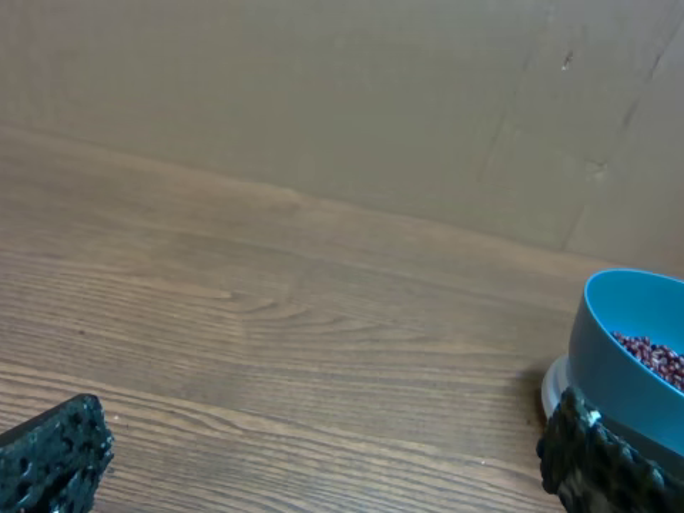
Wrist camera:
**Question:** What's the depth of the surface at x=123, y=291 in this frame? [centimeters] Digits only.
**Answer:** 37.0

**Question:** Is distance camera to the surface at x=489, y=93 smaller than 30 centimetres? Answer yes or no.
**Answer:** No.

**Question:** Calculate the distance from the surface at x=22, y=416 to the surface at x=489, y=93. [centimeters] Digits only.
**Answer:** 54.9

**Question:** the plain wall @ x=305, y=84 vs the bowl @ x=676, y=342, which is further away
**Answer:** plain wall

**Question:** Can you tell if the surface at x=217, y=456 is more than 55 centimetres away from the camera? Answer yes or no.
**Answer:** No.

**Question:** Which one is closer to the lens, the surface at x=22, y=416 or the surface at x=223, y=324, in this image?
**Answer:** surface at x=22, y=416

